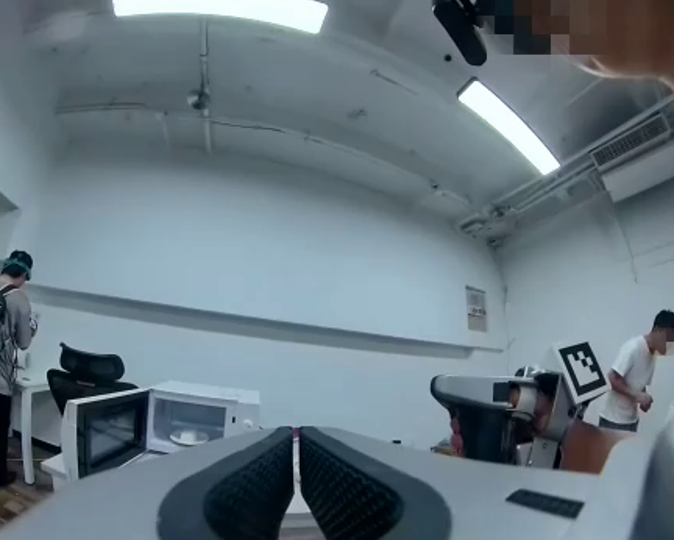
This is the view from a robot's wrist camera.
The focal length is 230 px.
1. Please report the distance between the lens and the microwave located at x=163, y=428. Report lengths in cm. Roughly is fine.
Depth: 65 centimeters.
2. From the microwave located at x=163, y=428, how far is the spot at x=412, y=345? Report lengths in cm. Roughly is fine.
About 232 centimeters apart.
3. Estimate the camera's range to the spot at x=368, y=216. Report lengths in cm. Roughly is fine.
About 258 centimeters.
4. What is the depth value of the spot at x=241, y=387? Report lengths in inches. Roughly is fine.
65 inches or so.
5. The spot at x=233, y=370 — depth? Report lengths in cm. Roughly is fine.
Approximately 166 centimeters.
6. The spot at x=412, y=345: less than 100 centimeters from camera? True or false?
False.
